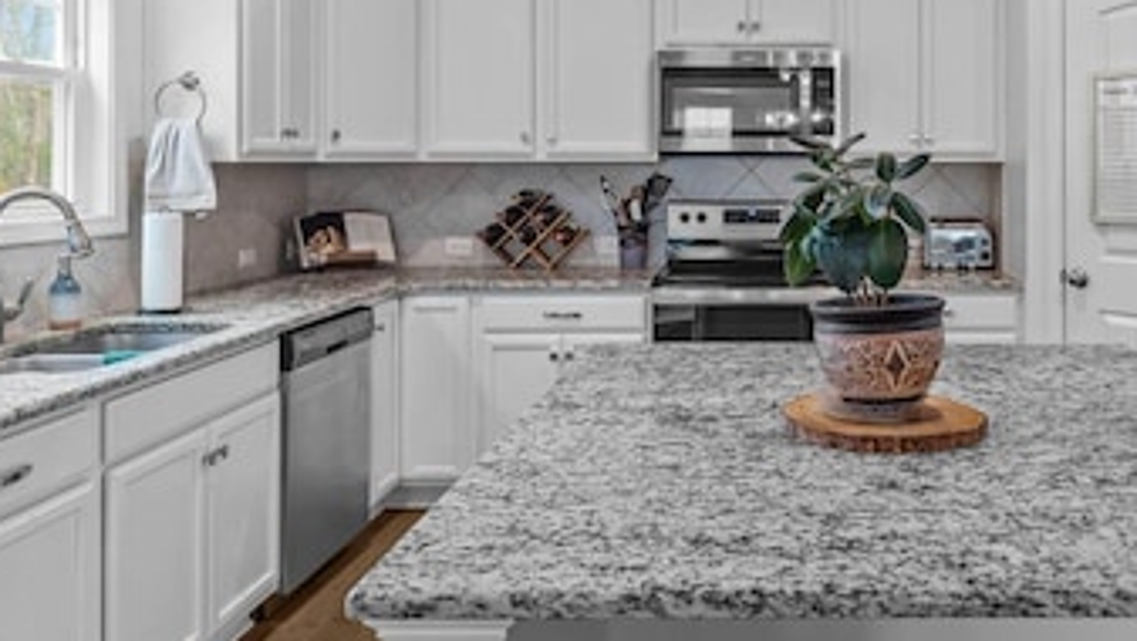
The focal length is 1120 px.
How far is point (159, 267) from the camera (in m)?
3.32
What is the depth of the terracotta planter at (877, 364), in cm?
156.3
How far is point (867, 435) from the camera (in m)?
1.57
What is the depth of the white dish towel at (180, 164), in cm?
344.9
